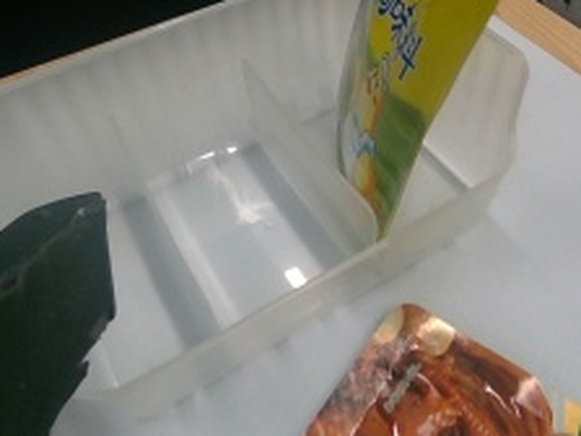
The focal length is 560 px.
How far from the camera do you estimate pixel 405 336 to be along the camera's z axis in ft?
0.846

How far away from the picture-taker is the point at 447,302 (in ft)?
0.892

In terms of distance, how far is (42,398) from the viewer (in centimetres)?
7.4

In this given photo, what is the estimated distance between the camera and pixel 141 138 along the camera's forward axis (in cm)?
31.1

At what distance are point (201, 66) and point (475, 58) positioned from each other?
0.142 meters

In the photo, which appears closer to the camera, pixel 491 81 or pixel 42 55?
pixel 491 81

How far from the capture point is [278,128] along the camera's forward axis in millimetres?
294

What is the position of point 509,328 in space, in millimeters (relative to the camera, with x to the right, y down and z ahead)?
(102, 51, 260)

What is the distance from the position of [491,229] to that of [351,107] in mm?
101

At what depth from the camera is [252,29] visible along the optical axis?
0.301 meters

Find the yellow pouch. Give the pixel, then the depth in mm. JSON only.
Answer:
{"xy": [426, 16], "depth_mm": 184}

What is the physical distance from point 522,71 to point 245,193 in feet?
0.532

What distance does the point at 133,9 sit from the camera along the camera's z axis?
4.052 feet

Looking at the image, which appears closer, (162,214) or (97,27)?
(162,214)

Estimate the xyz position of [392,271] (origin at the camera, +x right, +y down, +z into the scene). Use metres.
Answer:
(0.050, 0.026, 0.274)

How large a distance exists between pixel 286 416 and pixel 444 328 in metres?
0.081

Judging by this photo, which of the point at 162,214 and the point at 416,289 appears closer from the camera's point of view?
the point at 416,289

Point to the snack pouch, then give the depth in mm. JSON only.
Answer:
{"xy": [444, 419], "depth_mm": 230}

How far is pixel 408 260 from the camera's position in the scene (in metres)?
0.273

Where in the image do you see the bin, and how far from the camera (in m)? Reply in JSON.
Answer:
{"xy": [92, 146], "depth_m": 0.299}
